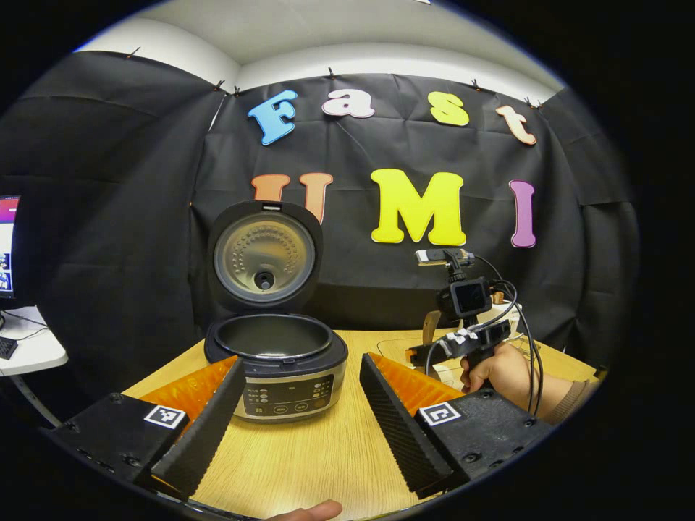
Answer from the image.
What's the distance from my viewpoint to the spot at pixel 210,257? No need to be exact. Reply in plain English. The distance from the camera to the spot at pixel 210,257 is 14 in.
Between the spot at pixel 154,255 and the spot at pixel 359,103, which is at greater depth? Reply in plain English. Of the two, the spot at pixel 154,255 and the spot at pixel 359,103, the farther is the spot at pixel 359,103.
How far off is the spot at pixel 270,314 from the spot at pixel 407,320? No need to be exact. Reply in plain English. The distance separating the spot at pixel 407,320 and the spot at pixel 270,314 is roughly 21 in.
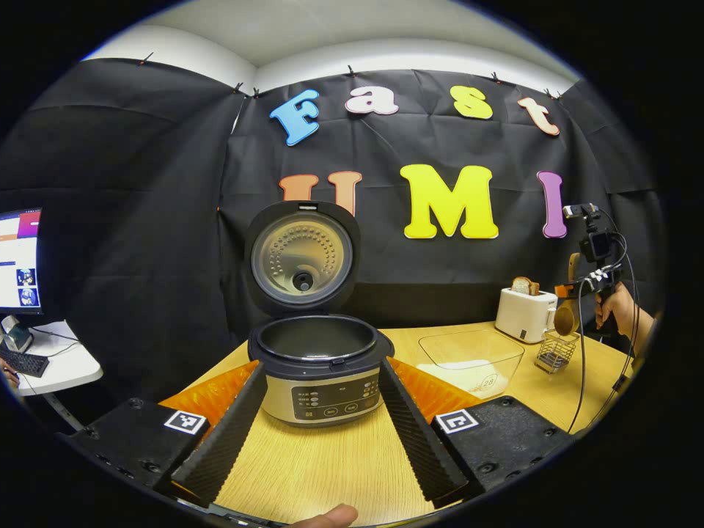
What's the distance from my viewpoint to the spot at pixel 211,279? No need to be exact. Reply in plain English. The distance from the camera to the spot at pixel 211,279 is 32 in.
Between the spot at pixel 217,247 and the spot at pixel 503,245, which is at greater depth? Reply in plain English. Of the two, the spot at pixel 217,247 and the spot at pixel 503,245, the farther is the spot at pixel 217,247.
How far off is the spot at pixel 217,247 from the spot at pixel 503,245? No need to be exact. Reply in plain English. The distance separating the spot at pixel 503,245 and the spot at pixel 217,247 is roughly 42 in.
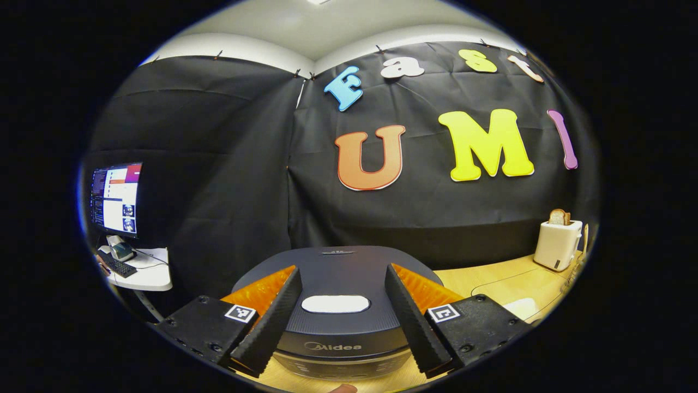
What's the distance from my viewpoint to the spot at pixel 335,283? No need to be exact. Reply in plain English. The distance from the camera to the spot at pixel 335,283 is 6 in.
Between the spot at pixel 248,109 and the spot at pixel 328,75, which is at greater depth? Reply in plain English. Of the two, the spot at pixel 248,109 and the spot at pixel 328,75, the farther is the spot at pixel 328,75.
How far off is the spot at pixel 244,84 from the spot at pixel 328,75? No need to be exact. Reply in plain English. The distance separating the spot at pixel 328,75 and the spot at pixel 244,84 is roughly 21 in.
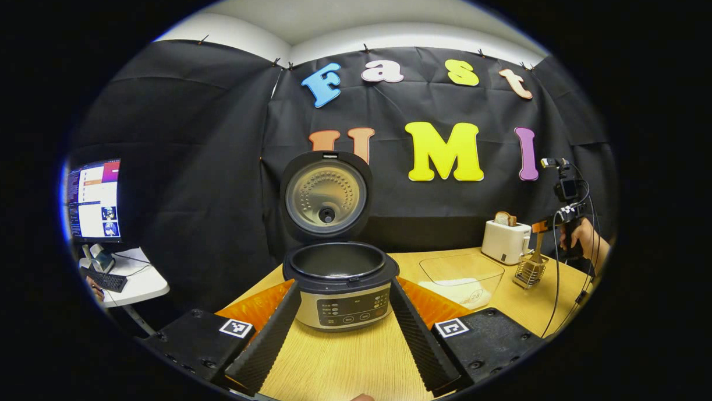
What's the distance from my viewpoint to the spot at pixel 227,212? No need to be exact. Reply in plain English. The distance from the camera to the spot at pixel 227,212 is 28 in.
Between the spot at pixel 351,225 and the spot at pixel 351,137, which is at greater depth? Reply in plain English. Of the two, the spot at pixel 351,225 and the spot at pixel 351,137, the farther is the spot at pixel 351,137.
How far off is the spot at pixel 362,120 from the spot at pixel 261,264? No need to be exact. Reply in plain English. The distance separating the spot at pixel 261,264 and the spot at pixel 362,120 is roughly 38 in.
